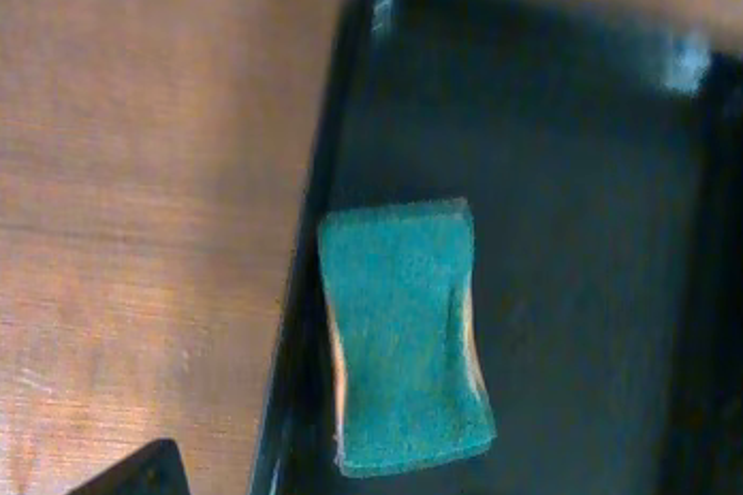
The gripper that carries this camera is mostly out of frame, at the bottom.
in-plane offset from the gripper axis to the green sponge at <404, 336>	Left 2.4 cm and down 7.6 cm
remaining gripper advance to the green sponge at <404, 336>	14.2 cm
